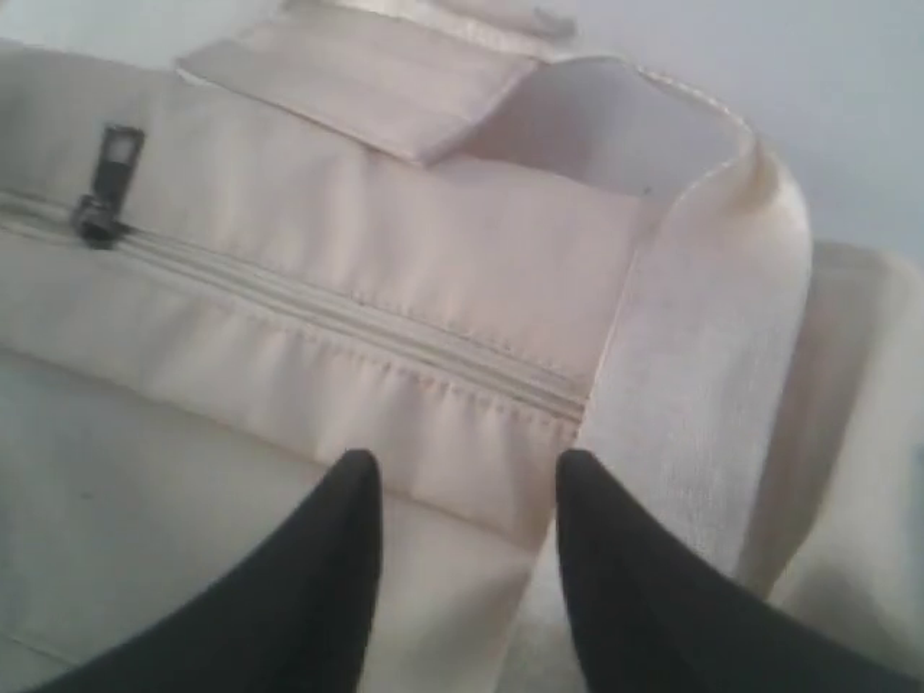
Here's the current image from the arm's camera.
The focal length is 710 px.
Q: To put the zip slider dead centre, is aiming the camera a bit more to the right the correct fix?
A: No
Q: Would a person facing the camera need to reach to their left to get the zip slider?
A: No
